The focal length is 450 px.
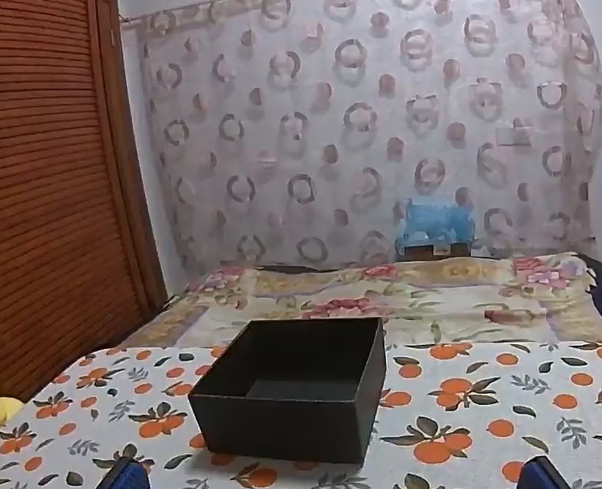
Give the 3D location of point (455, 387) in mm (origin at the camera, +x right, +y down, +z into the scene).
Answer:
(134, 121, 360)

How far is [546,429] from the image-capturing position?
0.924ft

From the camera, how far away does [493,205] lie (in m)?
2.066

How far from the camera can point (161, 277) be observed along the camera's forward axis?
2.442 meters

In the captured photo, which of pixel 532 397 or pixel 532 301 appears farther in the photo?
pixel 532 301

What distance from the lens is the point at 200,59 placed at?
223.3 cm

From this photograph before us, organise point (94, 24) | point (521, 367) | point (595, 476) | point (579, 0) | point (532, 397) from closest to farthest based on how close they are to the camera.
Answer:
point (595, 476) → point (532, 397) → point (521, 367) → point (94, 24) → point (579, 0)

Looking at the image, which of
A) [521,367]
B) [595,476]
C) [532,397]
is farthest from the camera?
[521,367]

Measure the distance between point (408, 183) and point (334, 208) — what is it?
0.390 meters

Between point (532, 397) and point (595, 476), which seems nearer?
point (595, 476)

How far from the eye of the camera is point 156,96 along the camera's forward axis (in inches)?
91.92

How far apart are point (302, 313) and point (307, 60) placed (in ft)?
4.528

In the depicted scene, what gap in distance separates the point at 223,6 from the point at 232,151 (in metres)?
0.811

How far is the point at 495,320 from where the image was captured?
107.0 centimetres

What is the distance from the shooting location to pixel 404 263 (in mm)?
1527

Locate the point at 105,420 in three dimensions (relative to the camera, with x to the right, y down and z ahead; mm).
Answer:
(-199, 166, 396)

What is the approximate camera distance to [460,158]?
208.0 centimetres

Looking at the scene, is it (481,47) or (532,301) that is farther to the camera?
(481,47)

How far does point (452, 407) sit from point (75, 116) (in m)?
1.341

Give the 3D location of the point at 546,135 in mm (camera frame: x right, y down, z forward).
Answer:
(1148, -579, 1902)

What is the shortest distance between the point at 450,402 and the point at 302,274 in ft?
4.323

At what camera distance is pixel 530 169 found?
1.967 meters

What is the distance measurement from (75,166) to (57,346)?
0.530 metres
